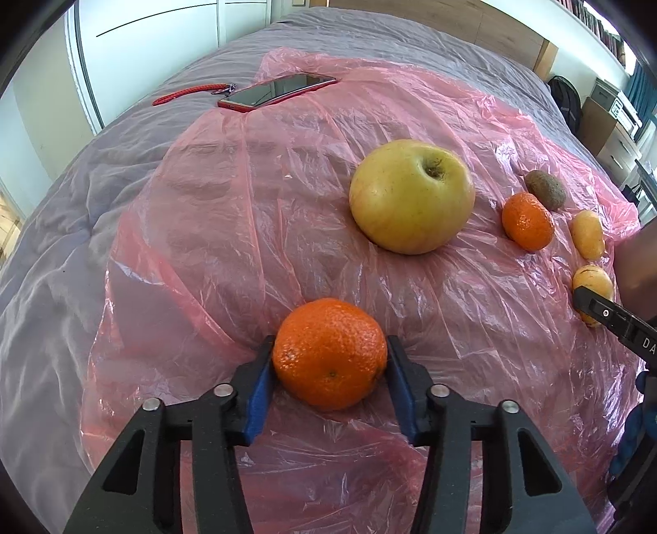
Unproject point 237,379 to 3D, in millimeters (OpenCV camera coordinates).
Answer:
(-33, 37, 82)

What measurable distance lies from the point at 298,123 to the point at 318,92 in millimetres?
100

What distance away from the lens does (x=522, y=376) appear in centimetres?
9.9

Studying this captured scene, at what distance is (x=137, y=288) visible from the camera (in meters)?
0.094

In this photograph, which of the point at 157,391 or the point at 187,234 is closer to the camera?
the point at 157,391

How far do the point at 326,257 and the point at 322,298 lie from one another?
22 millimetres

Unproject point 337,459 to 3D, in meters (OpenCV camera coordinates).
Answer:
(0.003, 0.072, 0.081)

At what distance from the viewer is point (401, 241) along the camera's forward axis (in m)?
0.129

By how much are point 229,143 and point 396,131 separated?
133 millimetres

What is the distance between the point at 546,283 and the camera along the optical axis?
0.131 metres

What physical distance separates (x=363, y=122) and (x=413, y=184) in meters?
0.110

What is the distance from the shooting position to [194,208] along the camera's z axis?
129mm

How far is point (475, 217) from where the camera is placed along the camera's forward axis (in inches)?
6.23

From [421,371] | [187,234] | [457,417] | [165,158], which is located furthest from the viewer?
[165,158]

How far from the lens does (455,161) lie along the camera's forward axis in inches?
4.62

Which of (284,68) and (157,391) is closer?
(157,391)

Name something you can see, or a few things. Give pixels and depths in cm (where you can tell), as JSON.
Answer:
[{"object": "orange mandarin", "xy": [328, 353], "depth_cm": 8.7}, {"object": "yellow-orange fruit", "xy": [589, 240]}, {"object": "pink plastic sheet", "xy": [230, 229], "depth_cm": 12.4}, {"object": "grey bed", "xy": [61, 229]}, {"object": "yellow-green apple", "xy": [412, 195], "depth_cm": 11.4}, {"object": "red-cased phone", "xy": [275, 90], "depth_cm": 24.7}]

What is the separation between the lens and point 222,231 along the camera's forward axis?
12.3 cm
